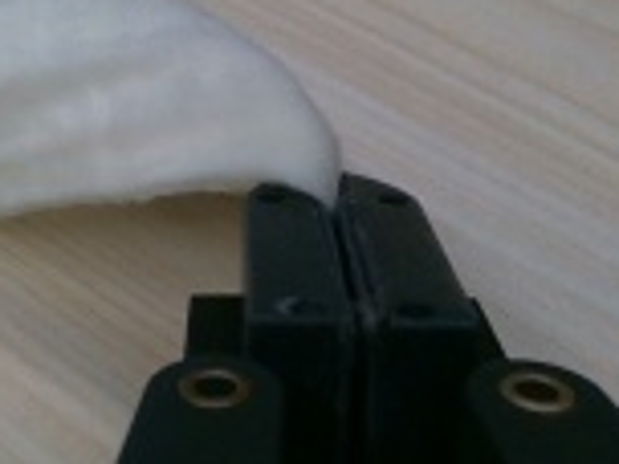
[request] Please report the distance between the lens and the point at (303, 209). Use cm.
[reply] 10.1
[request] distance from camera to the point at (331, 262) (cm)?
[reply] 8.9
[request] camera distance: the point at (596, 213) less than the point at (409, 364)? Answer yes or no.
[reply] no
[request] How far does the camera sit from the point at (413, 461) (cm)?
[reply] 7.9
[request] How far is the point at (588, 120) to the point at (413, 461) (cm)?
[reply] 10.0
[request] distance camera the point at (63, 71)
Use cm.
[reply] 11.9
